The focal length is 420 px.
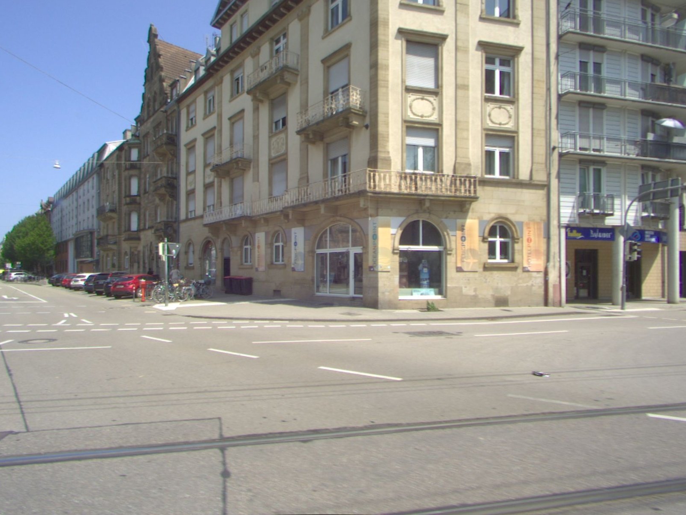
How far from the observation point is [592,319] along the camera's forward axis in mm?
16232

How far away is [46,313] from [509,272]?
1967 centimetres

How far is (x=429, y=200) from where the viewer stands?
1817 cm

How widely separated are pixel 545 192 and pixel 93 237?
61832 mm

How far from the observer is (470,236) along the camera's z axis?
1905 cm

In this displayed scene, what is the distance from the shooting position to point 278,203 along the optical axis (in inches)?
907

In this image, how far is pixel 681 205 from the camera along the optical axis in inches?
942

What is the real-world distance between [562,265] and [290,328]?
14681mm

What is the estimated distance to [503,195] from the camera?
19647mm

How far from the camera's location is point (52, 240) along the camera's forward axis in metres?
77.2

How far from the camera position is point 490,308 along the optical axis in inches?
745

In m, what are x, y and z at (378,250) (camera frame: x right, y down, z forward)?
(1.47, -0.28, 17.83)

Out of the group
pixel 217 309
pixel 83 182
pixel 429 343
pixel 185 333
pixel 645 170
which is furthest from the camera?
pixel 83 182

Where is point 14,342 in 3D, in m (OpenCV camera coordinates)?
(-7.25, 1.80, 8.91)

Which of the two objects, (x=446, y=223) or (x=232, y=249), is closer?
(x=446, y=223)

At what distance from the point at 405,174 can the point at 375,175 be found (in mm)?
1292

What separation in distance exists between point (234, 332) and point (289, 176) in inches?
523

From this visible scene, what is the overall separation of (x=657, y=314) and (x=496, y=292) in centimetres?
626

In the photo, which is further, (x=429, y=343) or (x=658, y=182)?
(x=658, y=182)

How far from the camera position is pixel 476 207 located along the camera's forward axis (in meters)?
19.2

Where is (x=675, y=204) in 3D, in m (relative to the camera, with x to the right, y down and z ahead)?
(17.53, -2.70, 23.20)

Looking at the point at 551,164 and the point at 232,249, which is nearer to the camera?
the point at 551,164

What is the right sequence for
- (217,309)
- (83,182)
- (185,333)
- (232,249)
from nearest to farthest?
(185,333)
(217,309)
(232,249)
(83,182)
